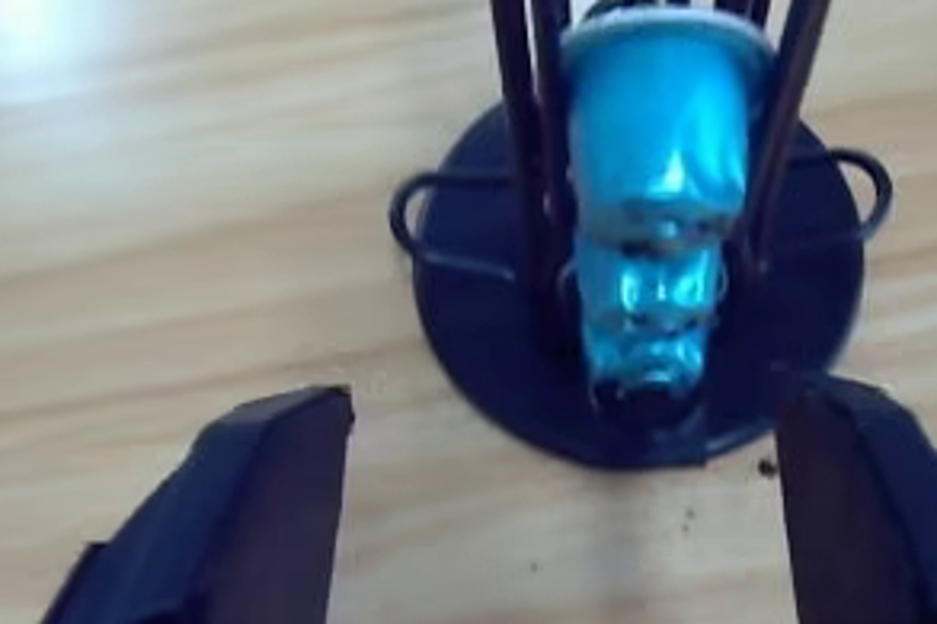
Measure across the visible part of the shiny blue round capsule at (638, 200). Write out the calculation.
True size ~ 2.5 cm
Opposite edges: (577, 200), (746, 200)
Size in pixels = 746 - 577 = 169 px
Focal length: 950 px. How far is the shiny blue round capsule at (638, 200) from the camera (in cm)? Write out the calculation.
Distance = focal length * true size / size in pixels = 950 * 2.5 / 169 = 14.1 cm
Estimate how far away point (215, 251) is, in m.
0.25
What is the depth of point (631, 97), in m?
0.14
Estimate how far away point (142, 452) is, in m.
0.23
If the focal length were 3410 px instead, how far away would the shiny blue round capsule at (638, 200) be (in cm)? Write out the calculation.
Distance = focal length * true size / size in pixels = 3410 * 2.5 / 169 = 50.4 cm
